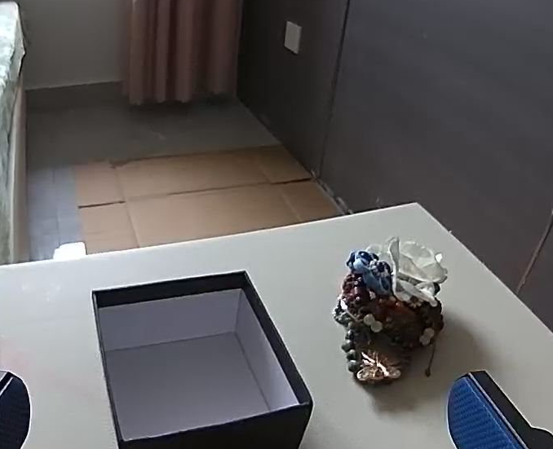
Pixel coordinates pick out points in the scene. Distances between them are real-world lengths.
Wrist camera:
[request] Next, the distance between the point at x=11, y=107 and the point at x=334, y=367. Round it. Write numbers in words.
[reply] thirty-four inches
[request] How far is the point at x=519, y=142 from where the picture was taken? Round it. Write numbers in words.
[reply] thirty-one inches
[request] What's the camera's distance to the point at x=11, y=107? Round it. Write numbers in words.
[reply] thirty-five inches
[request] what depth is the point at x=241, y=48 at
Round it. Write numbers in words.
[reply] seventy-four inches
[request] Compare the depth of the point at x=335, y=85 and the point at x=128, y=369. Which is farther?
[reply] the point at x=335, y=85
